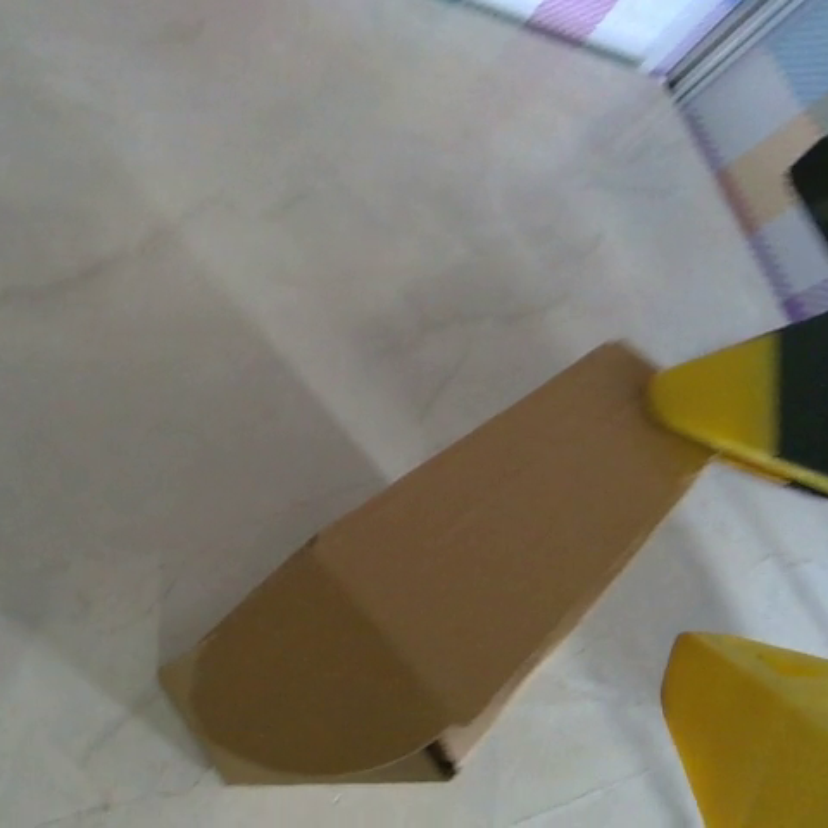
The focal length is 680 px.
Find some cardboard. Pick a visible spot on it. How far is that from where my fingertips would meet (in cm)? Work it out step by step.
Where the fingertips would meet: at (320, 672), depth ≈ 9.3 cm
Cardboard: at (376, 656), depth ≈ 13.9 cm
Ahead = object depth - fingertip depth = 13.9 - 9.3 = 4.6 cm
Right of the fingertips ≈ 1.2 cm
Down from the fingertips ≈ 1.4 cm
Distance = sqrt(ahead^2 + right^2 + down^2) = sqrt(4.6^2 + 1.2^2 + 1.4^2) = 5.0 cm
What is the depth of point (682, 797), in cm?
35.8
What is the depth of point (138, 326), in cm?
32.7
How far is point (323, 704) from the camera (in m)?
0.142
